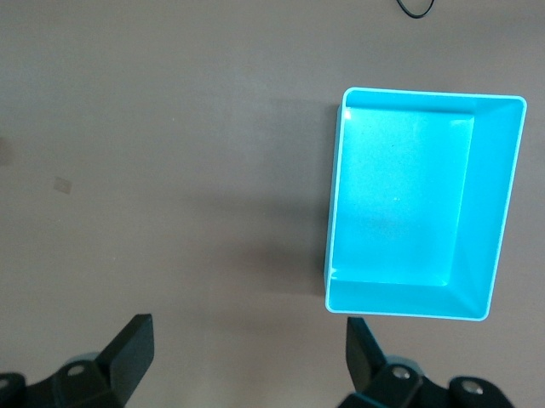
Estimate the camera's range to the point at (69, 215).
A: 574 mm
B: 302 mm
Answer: A
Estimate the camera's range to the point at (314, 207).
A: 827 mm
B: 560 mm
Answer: B
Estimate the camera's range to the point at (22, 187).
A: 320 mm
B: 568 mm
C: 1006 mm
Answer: B
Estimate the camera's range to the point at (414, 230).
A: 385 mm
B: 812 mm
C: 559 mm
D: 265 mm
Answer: C
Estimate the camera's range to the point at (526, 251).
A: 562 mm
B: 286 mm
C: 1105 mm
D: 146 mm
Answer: A
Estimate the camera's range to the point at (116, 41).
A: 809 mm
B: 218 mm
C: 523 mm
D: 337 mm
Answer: C
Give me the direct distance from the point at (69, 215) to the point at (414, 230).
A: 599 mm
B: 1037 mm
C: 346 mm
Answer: A
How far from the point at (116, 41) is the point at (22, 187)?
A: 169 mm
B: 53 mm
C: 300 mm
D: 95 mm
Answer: C
